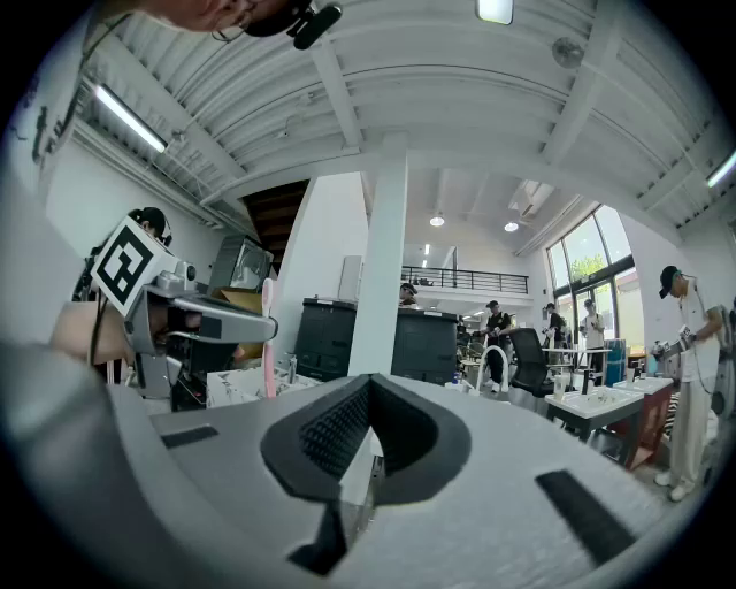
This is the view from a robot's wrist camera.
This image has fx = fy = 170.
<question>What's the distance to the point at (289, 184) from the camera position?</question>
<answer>approx. 210.0 centimetres</answer>
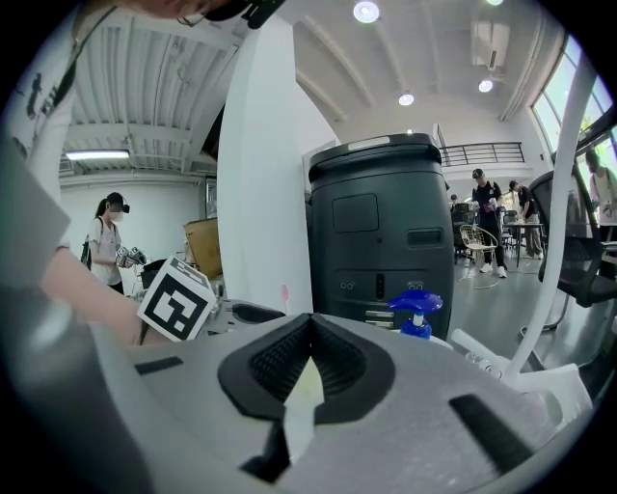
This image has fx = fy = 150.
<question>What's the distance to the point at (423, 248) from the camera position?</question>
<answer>approx. 39.1 centimetres</answer>
